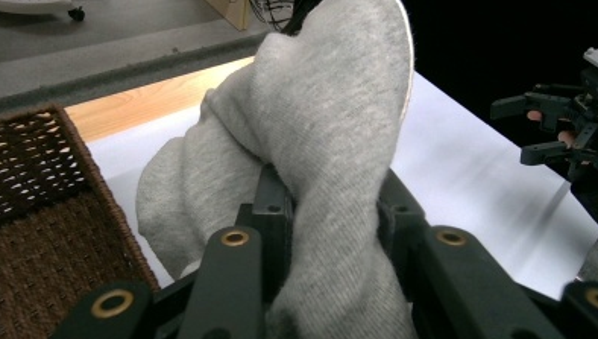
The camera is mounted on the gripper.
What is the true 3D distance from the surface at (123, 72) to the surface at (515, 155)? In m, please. 1.426 m
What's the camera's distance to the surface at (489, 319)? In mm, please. 53 mm
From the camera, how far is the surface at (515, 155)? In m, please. 0.577 m
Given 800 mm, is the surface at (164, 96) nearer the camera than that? Yes
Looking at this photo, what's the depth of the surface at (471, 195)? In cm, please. 49.0 cm
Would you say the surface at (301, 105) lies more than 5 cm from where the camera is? Yes
